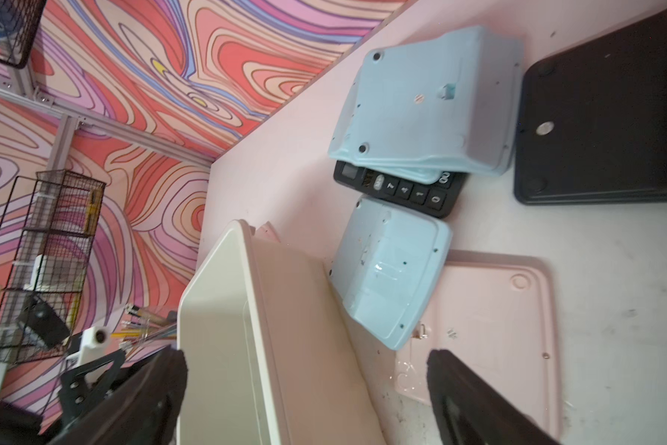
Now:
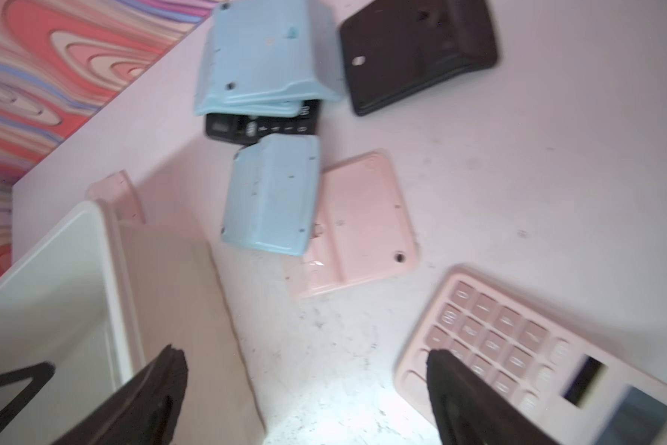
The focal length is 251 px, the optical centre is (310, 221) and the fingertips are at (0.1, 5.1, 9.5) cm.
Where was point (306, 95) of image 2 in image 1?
[449, 167]
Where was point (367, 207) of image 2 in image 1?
[497, 333]
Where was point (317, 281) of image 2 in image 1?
[403, 385]
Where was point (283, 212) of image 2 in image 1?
[387, 298]
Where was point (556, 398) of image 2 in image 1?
out of view
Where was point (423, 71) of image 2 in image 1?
[664, 180]
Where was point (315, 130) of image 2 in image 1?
[453, 206]
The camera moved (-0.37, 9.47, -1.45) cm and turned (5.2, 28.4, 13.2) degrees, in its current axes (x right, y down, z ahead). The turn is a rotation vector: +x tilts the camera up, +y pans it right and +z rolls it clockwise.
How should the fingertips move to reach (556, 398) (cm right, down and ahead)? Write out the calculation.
Same point in image 1: out of view, so can't triangulate
Estimated depth ≈ 18.8 cm
Right of the camera ≈ 18.5 cm
Down from the camera ≈ 12.4 cm
Offset = (right, down, depth) - fingertips = (18.5, 12.4, 18.8) - (0.1, 5.1, 9.5) = (18.4, 7.3, 9.3) cm
Between the fingers? no
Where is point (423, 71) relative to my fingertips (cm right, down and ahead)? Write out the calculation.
Same point in image 1: (664, 180)
Lens distortion: small, but non-square pixels can throw off triangulation
Estimated depth ≈ 24.7 cm
Right of the camera ≈ 11.1 cm
Down from the camera ≈ -13.8 cm
Offset = (right, down, depth) - fingertips = (11.1, -13.8, 24.7) - (0.1, 5.1, 9.5) = (11.0, -18.9, 15.2) cm
Between the fingers? no
